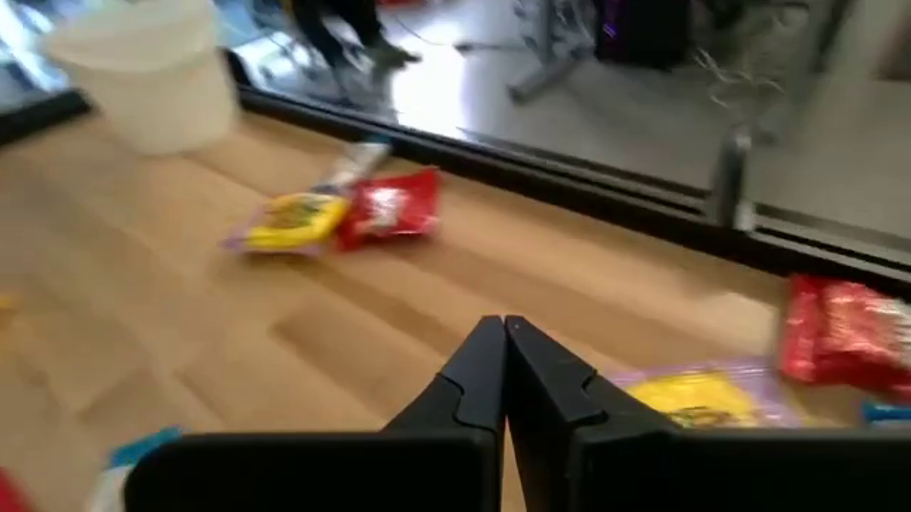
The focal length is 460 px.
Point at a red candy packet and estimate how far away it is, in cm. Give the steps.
Position in the image: (393, 201)
Endpoints: (344, 217), (436, 199)
Span in the image = sqrt((436 - 344)**2 + (217 - 199)**2) = 94 px
Actual span ~ 6.7 cm
Distance = focal length * actual span / span in the image = 460 * 6.7 / 94 = 32.8 cm
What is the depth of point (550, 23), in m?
2.520
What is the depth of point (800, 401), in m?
0.200
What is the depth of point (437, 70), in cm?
290.9
